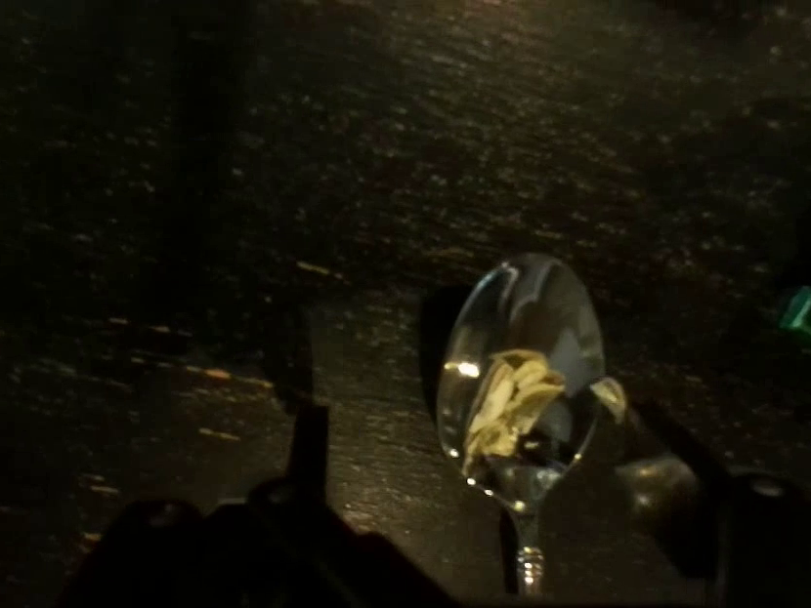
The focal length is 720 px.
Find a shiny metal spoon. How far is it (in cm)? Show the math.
Position in the image: (527, 391)
Opposite edges: (440, 380), (584, 447)
Apparent size = sqrt((584 - 440)^2 + (447 - 380)^2) = 159 px
Actual size: about 3.8 cm
Distance from the camera = focal length * actual size / apparent size = 720 * 3.8 / 159 = 17.2 cm
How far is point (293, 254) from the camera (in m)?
0.175
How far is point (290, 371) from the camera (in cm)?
18.1
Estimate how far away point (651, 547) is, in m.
0.206
